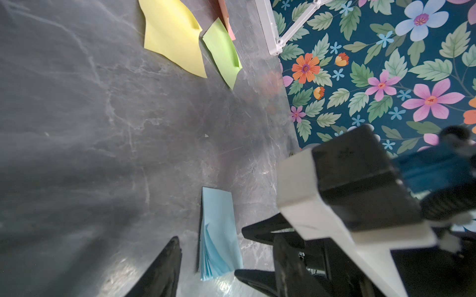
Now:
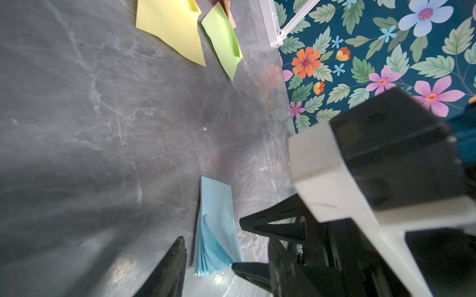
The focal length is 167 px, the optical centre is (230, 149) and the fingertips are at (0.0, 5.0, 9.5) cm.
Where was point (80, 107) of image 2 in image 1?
[98, 120]
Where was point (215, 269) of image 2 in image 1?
[218, 274]
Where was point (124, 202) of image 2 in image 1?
[135, 202]
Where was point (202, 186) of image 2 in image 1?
[203, 196]
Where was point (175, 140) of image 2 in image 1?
[179, 147]
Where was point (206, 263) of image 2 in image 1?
[210, 269]
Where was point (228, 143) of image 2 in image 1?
[229, 148]
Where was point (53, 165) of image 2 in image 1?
[76, 170]
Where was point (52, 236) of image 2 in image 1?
[76, 231]
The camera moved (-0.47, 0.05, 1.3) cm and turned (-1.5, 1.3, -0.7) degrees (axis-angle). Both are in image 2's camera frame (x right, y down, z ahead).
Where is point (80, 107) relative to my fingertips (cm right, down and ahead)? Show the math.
Same point in image 1: (98, 120)
Lens distortion: small
With the camera's turn undone = (98, 120) rotated by (1.5, -1.3, 0.7) degrees = (91, 113)
Parallax in x = 91 - 80 = 11 px
Pixels from centre = 91 - 230 = -139 px
Depth = (focal length · move right - pixels from centre · move ahead) / parallax = (167 · (-0.47) - (-139) · 1.3) / 11 = (-78.49 - (-180.7)) / 11 = 102.21 / 11 = 9.3 cm
Right of the camera = (x - centre x) · depth / focal length = (80 - 230) · 9.3 / 167 = -8.4 cm
Down from the camera = (y - centre y) · depth / focal length = (107 - 149) · 9.3 / 167 = -2.3 cm
From the fingertips = (right, down, depth) - fingertips = (-8.4, -2.3, 9.3) - (0.0, 5.0, 9.5) = (-8.4, -7.3, -0.2) cm
Would the fingertips close on that exact spot? no
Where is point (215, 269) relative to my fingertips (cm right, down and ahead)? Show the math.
Same point in image 1: (218, 274)
Lens distortion: small
With the camera's turn undone = (218, 274) rotated by (1.5, -1.3, 0.7) degrees = (213, 267)
Parallax in x = 213 - 215 = -2 px, too small to triangulate
Depth ≈ 14.8 cm
Right of the camera ≈ -1.3 cm
Down from the camera ≈ 10.0 cm
From the fingertips = (right, down, depth) - fingertips = (-1.3, 10.0, 14.8) - (0.0, 5.0, 9.5) = (-1.3, 5.0, 5.3) cm
Would the fingertips close on that exact spot? no
